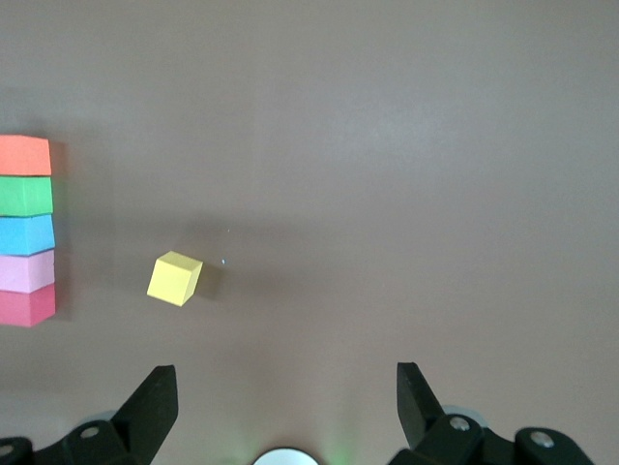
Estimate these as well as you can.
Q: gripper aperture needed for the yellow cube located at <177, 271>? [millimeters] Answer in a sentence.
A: Edge to edge, the yellow cube located at <177, 271> spans 72 millimeters.
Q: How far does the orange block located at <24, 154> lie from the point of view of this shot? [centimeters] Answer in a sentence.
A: The orange block located at <24, 154> sits 57.8 centimeters from the camera.
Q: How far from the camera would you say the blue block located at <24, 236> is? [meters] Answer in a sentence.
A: The blue block located at <24, 236> is at a depth of 0.592 meters.
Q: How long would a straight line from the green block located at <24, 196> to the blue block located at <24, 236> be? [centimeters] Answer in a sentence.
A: In the real scene, the green block located at <24, 196> and the blue block located at <24, 236> are separated by 6.5 centimeters, point to point.
